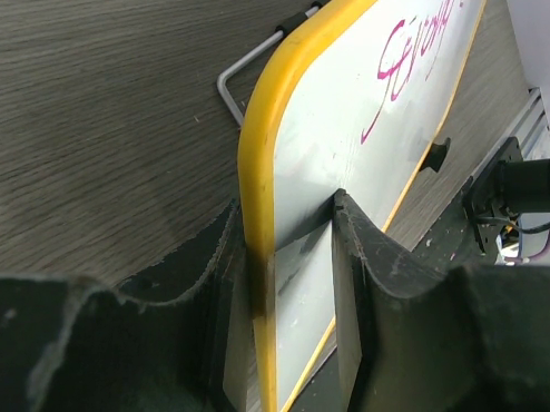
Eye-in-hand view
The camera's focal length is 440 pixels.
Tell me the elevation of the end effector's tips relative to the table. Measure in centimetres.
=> I'd estimate 8.8 centimetres.
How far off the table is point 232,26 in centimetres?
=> It's 0.0 centimetres up.
